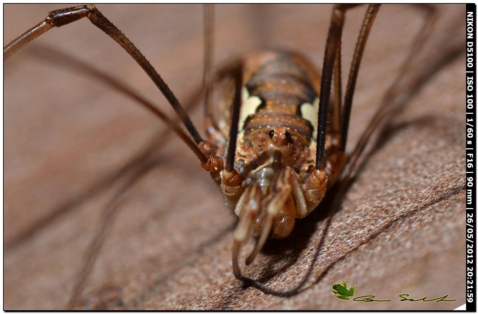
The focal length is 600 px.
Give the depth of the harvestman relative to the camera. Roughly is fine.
about 0.03 metres

